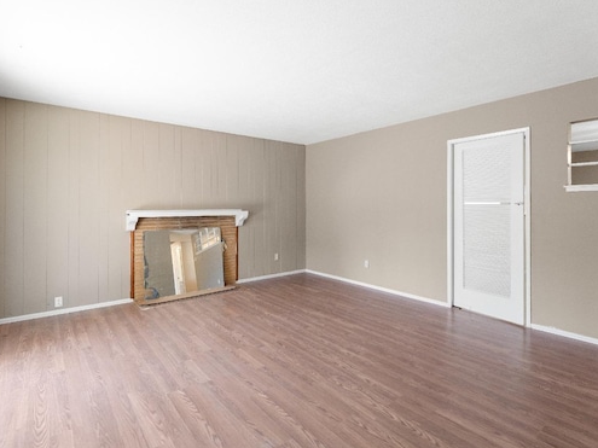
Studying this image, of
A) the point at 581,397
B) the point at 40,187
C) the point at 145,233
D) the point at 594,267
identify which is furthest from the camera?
the point at 145,233

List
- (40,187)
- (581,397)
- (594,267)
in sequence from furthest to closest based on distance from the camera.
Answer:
(40,187) → (594,267) → (581,397)

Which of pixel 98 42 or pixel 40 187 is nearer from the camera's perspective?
pixel 98 42

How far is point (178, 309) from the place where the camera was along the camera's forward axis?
4.05 meters

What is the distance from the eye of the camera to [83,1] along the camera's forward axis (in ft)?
6.11

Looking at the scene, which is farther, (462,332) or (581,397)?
(462,332)

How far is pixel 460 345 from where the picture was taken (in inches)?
121

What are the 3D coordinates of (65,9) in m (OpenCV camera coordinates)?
(-1.40, -1.29, 1.93)

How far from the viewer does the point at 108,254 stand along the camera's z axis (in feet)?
13.6

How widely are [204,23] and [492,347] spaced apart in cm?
348

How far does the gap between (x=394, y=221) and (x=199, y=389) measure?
3.43 meters

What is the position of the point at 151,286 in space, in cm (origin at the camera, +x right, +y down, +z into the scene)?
(-194, 82, 435)

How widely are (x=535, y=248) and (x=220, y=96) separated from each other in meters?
3.64

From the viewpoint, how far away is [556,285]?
334cm

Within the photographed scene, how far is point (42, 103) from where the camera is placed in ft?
12.0

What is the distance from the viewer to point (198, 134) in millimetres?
4913

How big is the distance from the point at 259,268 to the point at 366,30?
4186 millimetres

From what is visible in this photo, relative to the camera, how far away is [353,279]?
17.8ft

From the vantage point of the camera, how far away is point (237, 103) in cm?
376

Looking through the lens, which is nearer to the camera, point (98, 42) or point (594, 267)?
point (98, 42)

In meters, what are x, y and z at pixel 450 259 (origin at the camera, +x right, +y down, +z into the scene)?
(1.86, 0.43, 4.17)

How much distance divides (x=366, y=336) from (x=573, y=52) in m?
2.89

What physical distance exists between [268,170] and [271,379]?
12.9 ft
